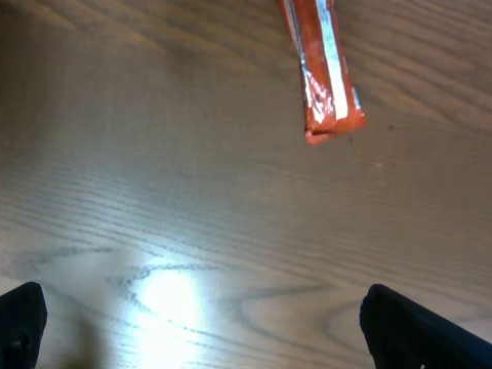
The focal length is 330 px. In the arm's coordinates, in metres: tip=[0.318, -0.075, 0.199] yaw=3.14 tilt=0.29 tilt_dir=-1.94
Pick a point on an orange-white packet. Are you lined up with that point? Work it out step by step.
Orange-white packet: pixel (334, 113)
Spot straight below the gripper: (174, 179)
Error right in the image: about 0.132 m
Error up in the image: about 0.059 m
Image right, in the arm's axes = (cos(yaw), sin(yaw)) = (cos(3.14), sin(3.14)) = (-1.000, 0.002)
Image up, in the arm's axes = (-sin(yaw), cos(yaw)) = (-0.002, -1.000)
Move = error right * image right + error up * image up = 0.132 * (-1.000, 0.002) + 0.059 * (-0.002, -1.000) = (-0.132, -0.059) m
Goal = tip + move = (0.318, -0.075) + (-0.132, -0.059) = (0.186, -0.134) m
Distance to move = sqrt((-0.132)^2 + (-0.059)^2) = 0.145 m
Lined up (within 0.02 m)? 0.145 >= 0.02, so no
